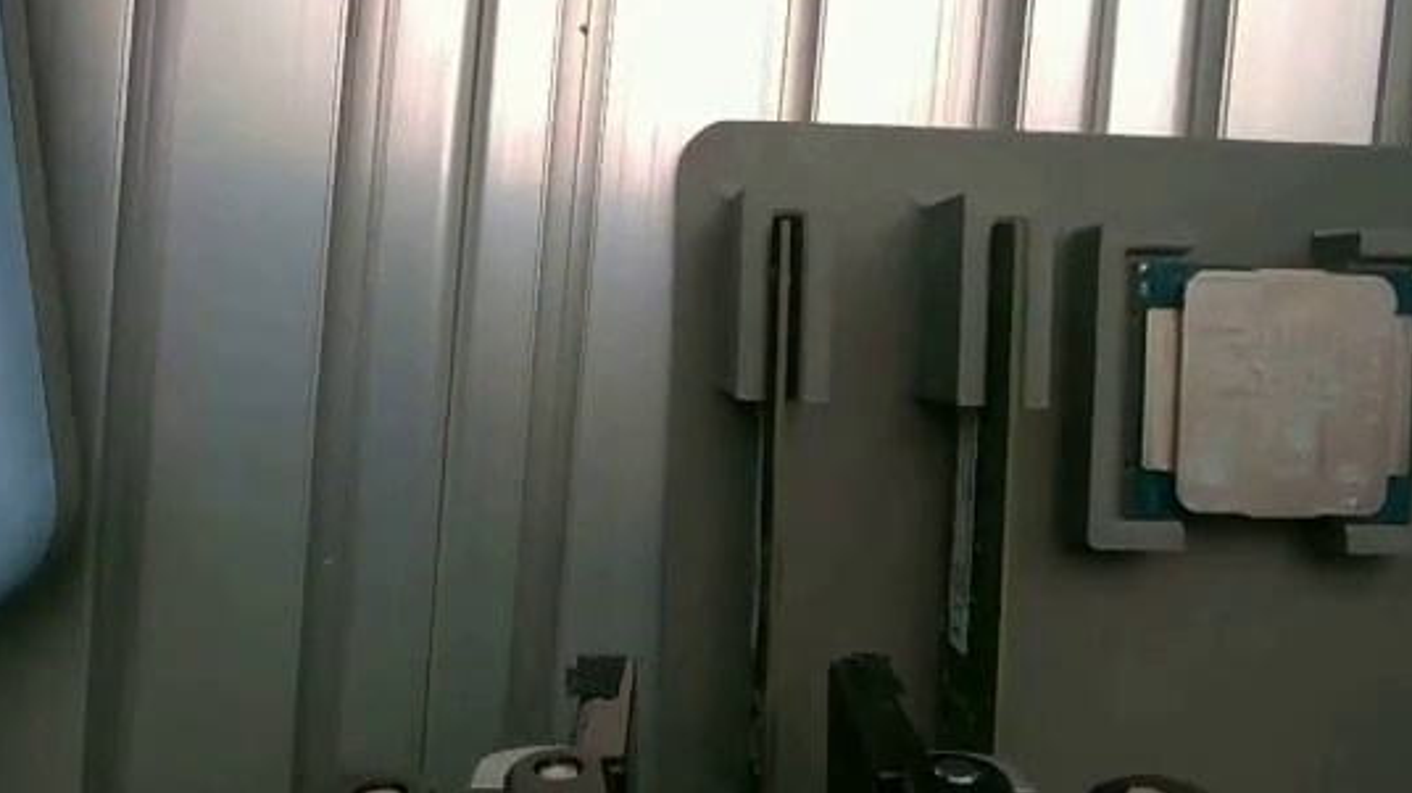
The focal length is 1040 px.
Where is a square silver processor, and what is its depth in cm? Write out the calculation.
Pixel: (1297, 356)
Endpoints: (1287, 516), (1299, 272)
Size in the image = sqrt((1299 - 1287)^2 + (516 - 272)^2) = 244 px
Real size: about 4.3 cm
Distance from the camera = focal length * real size / size in the image = 1040 * 4.3 / 244 = 18.3 cm
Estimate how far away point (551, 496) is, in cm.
19.7
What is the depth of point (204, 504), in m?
0.192
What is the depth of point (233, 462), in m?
0.192
